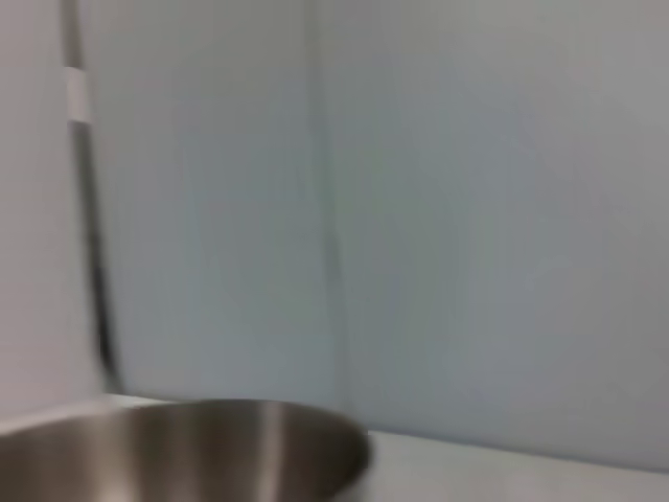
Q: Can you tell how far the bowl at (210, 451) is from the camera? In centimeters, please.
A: approximately 37.8 cm
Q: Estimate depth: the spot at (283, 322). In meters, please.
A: approximately 0.715 m
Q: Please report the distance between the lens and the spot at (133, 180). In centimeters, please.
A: approximately 82.6 cm
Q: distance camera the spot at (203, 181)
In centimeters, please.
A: approximately 75.8 cm
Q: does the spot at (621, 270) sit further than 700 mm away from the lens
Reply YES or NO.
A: NO
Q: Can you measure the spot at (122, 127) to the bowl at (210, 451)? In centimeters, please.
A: approximately 56.4 cm
